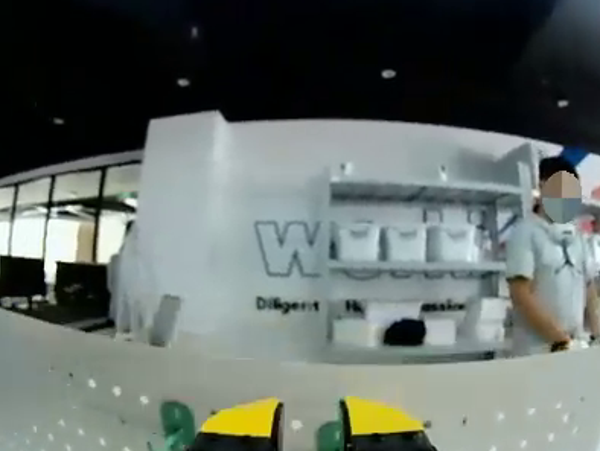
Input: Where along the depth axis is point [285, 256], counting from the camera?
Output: Maybe 2685 mm.
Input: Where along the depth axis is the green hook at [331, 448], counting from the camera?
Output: Maybe 159 mm.
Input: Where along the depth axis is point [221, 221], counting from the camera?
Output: Maybe 2745 mm.
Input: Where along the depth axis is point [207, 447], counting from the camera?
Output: Maybe 68 mm.
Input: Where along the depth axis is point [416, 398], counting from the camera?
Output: Maybe 158 mm.
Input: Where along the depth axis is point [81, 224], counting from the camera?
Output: Maybe 3417 mm.
